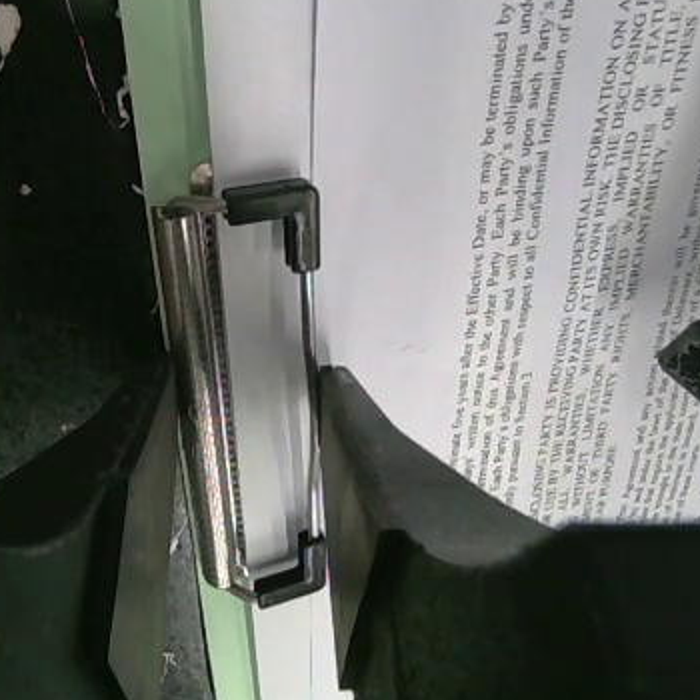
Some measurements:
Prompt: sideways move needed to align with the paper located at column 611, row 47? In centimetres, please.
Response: 6.7 centimetres right

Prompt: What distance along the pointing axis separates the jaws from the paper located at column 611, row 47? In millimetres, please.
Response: 48 millimetres

